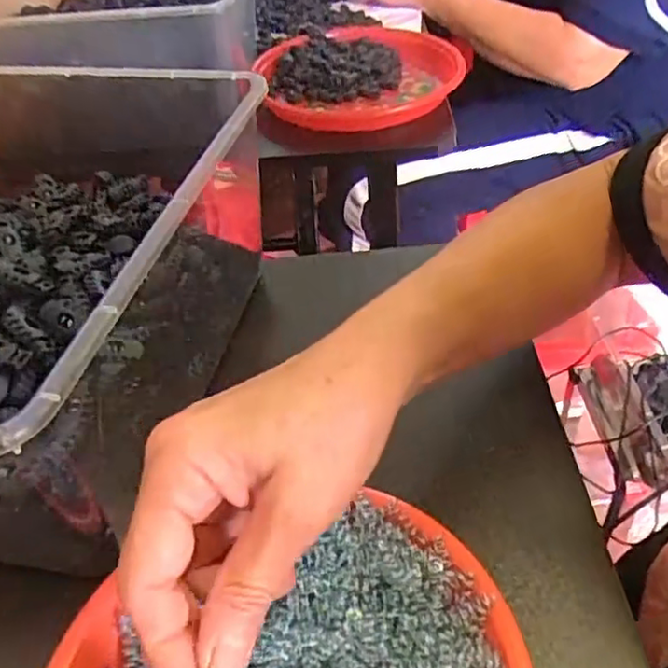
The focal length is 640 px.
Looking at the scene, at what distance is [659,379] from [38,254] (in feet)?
2.670

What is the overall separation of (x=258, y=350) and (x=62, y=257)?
5.90 inches

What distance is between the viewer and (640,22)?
0.786m

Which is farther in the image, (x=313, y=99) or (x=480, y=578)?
(x=313, y=99)

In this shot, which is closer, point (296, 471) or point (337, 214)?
point (296, 471)

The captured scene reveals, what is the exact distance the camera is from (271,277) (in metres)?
0.475

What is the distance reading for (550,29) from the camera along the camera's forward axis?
79.4cm

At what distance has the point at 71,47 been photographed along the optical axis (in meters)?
0.573

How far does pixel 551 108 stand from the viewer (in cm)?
88.6

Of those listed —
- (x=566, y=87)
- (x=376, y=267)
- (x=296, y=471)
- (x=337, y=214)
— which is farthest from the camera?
(x=337, y=214)

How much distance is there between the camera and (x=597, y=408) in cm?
97.6

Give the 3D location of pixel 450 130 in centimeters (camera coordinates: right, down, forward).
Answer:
(13.6, -23.8, 72.6)

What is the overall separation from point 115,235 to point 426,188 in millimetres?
666

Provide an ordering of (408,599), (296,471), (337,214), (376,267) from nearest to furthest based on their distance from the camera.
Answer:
1. (296,471)
2. (408,599)
3. (376,267)
4. (337,214)

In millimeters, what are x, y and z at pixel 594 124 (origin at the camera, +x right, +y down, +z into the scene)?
(388, -311, 912)

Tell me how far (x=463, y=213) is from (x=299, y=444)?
865 mm

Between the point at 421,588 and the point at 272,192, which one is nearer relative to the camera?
the point at 421,588

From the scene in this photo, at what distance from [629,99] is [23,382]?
0.885 meters

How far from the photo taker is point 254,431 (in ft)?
0.736

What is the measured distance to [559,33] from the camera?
79.3 centimetres

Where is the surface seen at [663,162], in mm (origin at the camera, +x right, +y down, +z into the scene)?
(167, -86, 309)

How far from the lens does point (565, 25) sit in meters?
0.790
